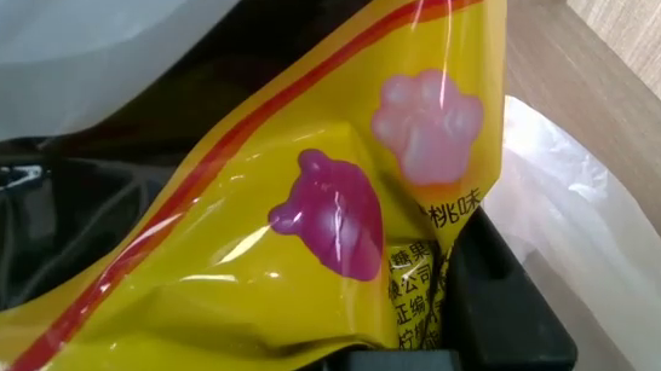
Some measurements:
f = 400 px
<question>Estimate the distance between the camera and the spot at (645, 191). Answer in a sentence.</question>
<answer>The spot at (645, 191) is at a depth of 274 mm.</answer>
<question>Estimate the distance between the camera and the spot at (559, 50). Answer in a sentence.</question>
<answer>The spot at (559, 50) is at a depth of 393 mm.</answer>
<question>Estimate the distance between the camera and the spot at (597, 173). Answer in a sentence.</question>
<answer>The spot at (597, 173) is at a depth of 179 mm.</answer>
